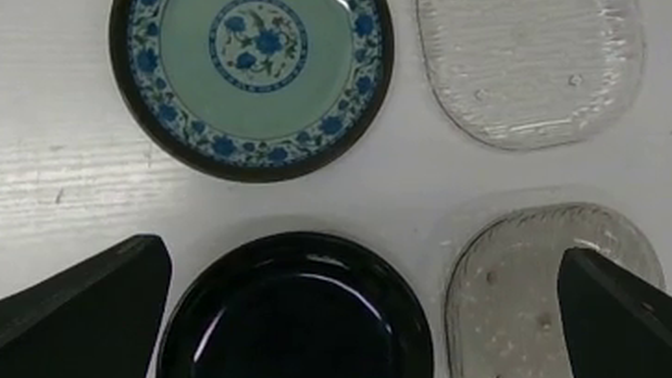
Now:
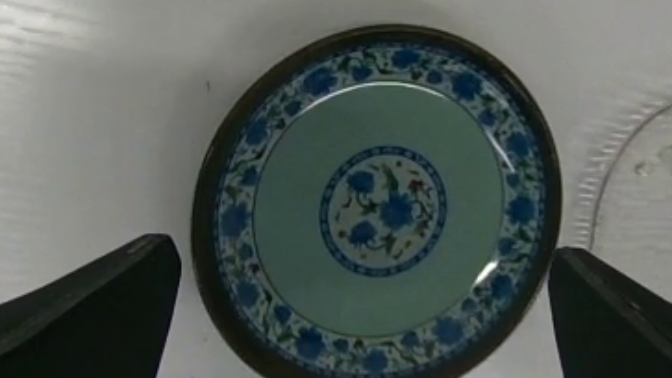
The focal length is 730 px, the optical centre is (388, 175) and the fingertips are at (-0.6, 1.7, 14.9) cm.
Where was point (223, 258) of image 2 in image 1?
[143, 86]
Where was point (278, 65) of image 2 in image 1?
out of view
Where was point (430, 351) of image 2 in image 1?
[319, 141]
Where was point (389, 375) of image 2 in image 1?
[289, 161]
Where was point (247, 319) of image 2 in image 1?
[169, 129]
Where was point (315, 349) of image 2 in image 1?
[228, 149]
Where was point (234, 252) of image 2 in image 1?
[151, 83]
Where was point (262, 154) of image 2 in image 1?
[157, 13]
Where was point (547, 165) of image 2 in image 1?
out of view
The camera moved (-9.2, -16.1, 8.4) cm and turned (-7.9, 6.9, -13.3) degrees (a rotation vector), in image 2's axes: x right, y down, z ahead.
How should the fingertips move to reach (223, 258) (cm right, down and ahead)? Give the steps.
Same point in image 1: (143, 86)
Lens distortion: small
With the camera's turn undone = (143, 86) rotated by (7.9, -6.9, 13.3) degrees = (73, -95)
Parallax in y = -95 - 258 = -353 px
Pixels from centre = -95 - 175 = -270 px
Depth = (focal length * move down - pixels from centre * move ahead) / parallax = (730 * (-16.1) - (-270) * 8.4) / (-353) = (-11753 - (-2268)) / (-353) = -9485 / (-353) = 26.9 cm
Right of the camera = (x - centre x) * depth / focal length = (223 - 388) * 26.9 / 730 = -6.1 cm
Down from the camera = (y - centre y) * depth / focal length = (258 - 175) * 26.9 / 730 = 3.1 cm
Offset = (right, down, depth) - fingertips = (-6.1, 3.1, 26.9) - (-0.6, 1.7, 14.9) = (-5.5, 1.4, 12.0) cm
Would the fingertips close on that exact spot? no
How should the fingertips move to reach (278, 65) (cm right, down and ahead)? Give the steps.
Same point in image 1: out of view, so can't triangulate
Depth ~ 25.2 cm
Right of the camera = (x - centre x) * depth / focal length = (278 - 388) * 25.2 / 730 = -3.8 cm
Down from the camera = (y - centre y) * depth / focal length = (65 - 175) * 25.2 / 730 = -3.8 cm
Offset = (right, down, depth) - fingertips = (-3.8, -3.8, 25.2) - (-0.6, 1.7, 14.9) = (-3.2, -5.5, 10.3) cm
Would the fingertips close on that exact spot? no
